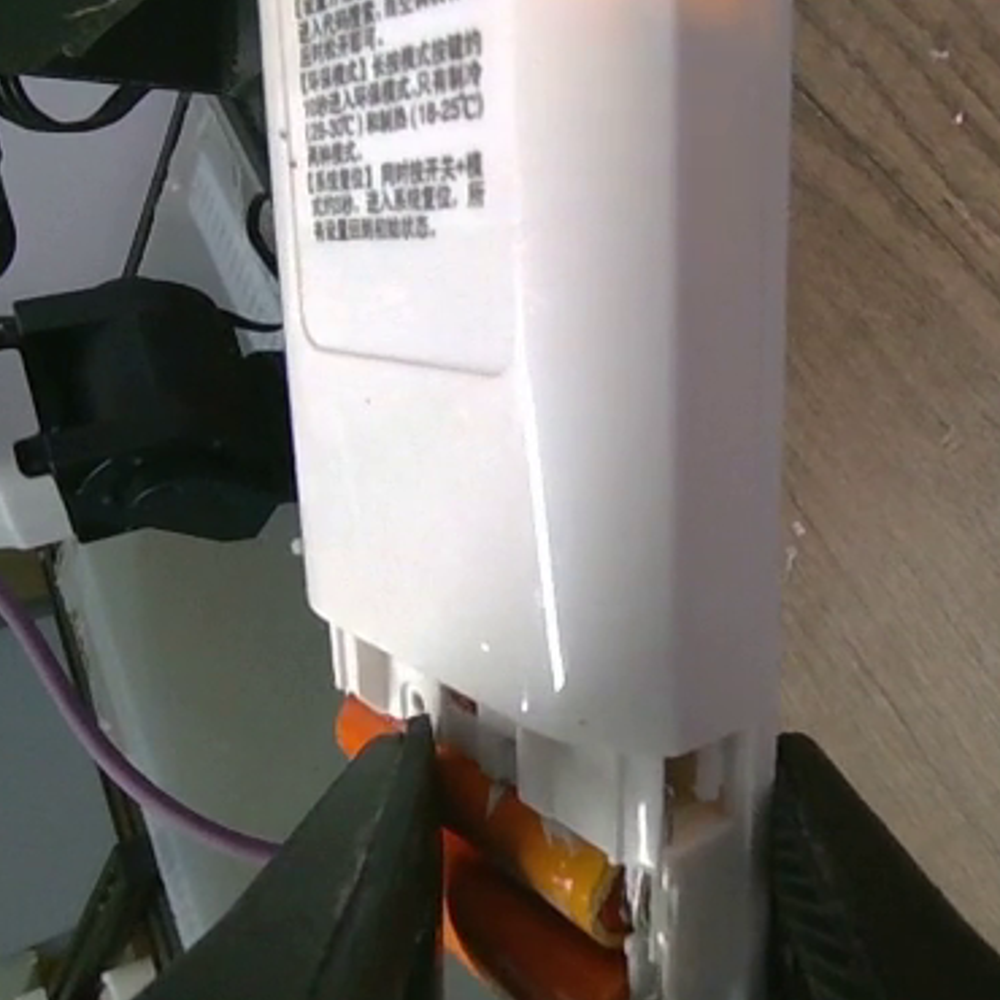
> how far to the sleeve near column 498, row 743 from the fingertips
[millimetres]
There isn't a sleeve in this view.
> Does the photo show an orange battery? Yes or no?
yes
